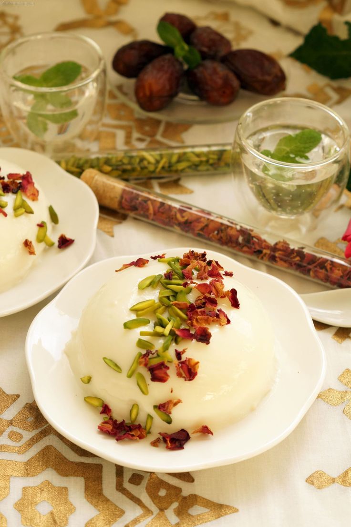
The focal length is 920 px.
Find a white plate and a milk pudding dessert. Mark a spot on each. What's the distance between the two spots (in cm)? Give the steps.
White plate: pixel (199, 450), depth ≈ 44.7 cm
Milk pudding dessert: pixel (172, 350), depth ≈ 45.5 cm
Difference across the image ≈ 5.0 cm
Depth difference = 45.5 - 44.7 = 0.8 cm
Straight-line distance = √(difference across the image² + depth difference²) = √(5.0² + 0.8²) = 5.1 cm
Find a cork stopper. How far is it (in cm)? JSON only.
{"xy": [104, 188], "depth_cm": 58.1}
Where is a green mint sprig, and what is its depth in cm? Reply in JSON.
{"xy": [51, 99], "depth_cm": 58.8}
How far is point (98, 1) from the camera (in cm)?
73.0
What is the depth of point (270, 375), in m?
0.476
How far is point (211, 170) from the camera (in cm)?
61.7
